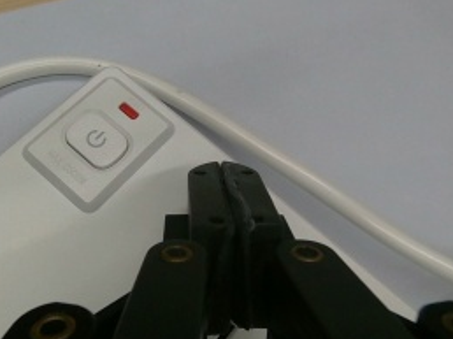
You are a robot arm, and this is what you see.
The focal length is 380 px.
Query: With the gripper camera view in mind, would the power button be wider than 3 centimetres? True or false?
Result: False.
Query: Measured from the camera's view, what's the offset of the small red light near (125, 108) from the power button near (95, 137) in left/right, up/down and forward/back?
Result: Right by 0.8 centimetres / up by 1.0 centimetres / forward by 0.5 centimetres.
